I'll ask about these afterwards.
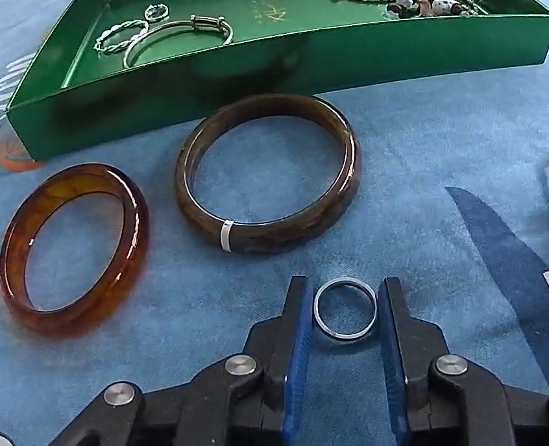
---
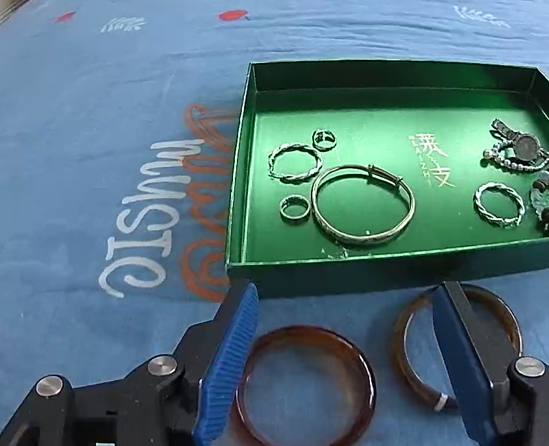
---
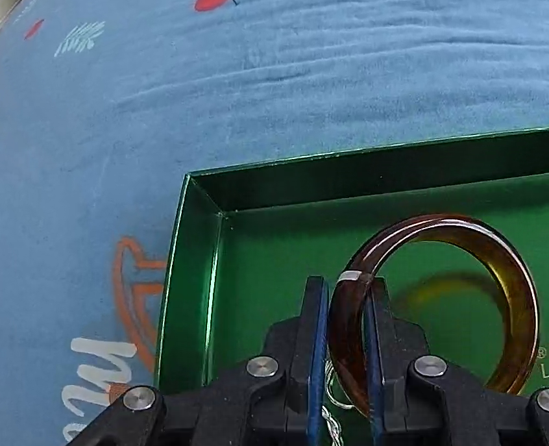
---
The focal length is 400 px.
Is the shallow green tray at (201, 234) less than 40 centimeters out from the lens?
yes
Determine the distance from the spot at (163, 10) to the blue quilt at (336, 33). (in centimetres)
roughly 19.7 centimeters
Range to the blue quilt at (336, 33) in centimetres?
roughly 24.1 centimeters
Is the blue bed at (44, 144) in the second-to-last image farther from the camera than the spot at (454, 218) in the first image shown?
yes
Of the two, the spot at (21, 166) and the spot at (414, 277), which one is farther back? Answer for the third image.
the spot at (21, 166)
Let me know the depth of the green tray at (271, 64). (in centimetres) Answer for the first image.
roughly 16.7 centimeters
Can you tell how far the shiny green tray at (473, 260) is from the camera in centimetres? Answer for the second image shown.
roughly 20.6 centimeters
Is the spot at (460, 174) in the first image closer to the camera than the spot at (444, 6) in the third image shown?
yes
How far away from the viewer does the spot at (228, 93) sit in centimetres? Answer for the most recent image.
roughly 23.9 centimeters
